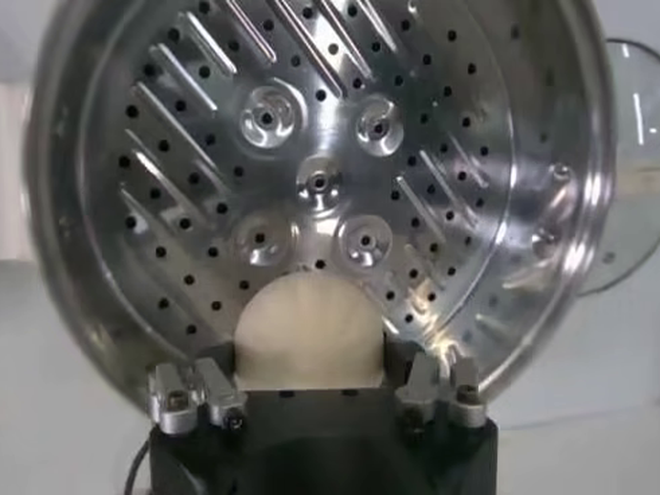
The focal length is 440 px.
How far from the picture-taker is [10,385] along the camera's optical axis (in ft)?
1.26

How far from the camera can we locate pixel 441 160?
0.30m

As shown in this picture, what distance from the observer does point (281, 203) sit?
27.6 cm

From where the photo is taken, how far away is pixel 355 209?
0.29 m

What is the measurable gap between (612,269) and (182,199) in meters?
0.55

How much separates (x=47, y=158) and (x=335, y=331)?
153mm

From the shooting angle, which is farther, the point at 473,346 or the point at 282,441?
the point at 473,346

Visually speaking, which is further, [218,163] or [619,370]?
[619,370]

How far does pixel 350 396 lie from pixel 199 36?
0.677 feet

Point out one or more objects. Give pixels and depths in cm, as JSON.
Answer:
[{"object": "held baozi", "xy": [308, 323], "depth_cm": 22.2}]

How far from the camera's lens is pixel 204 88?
251mm

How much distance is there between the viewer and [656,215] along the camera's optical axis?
0.58 m

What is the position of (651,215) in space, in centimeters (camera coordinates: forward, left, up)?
(57.6, -39.8, 3.9)

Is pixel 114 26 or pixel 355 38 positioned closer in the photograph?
pixel 114 26

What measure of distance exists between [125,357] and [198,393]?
9.5 centimetres

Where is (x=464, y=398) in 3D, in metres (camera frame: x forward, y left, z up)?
(0.157, -0.047, -0.053)

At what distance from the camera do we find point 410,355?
20.9 centimetres

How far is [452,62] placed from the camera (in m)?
0.29
